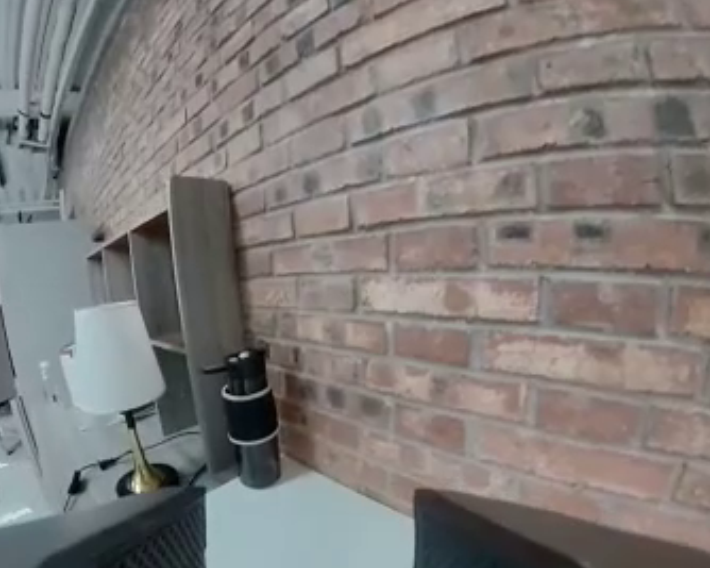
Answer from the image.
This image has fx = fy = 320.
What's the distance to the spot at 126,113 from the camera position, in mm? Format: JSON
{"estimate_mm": 1052}
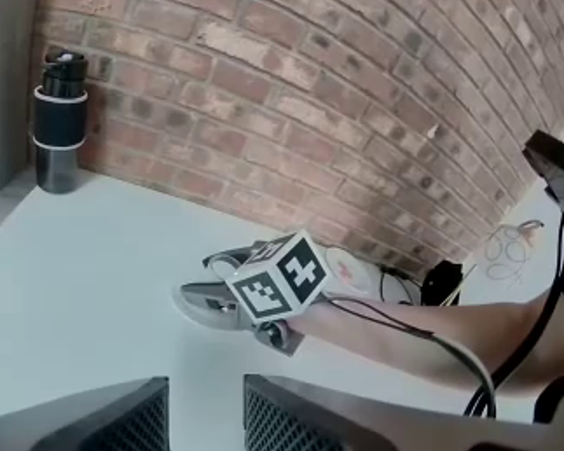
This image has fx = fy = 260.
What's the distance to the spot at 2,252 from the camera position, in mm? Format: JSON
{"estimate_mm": 245}
